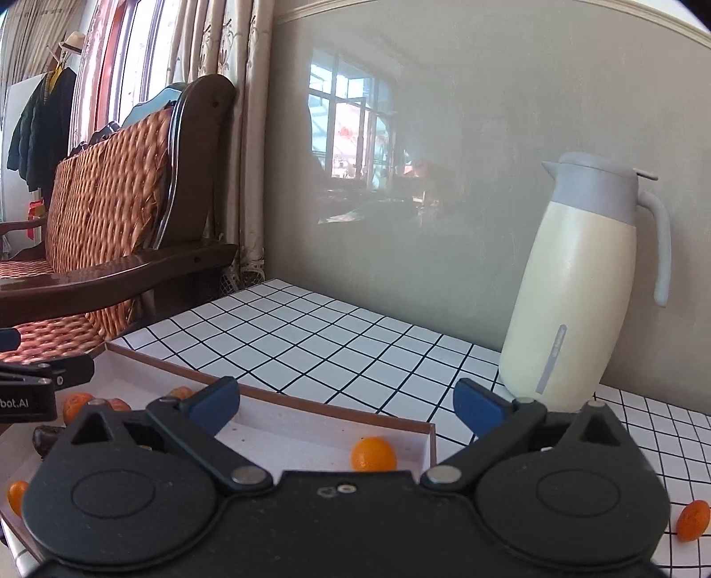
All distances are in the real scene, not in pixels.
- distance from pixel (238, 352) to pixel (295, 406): 7 in.
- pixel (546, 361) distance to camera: 12 in.
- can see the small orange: True.
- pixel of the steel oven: Not in this picture.
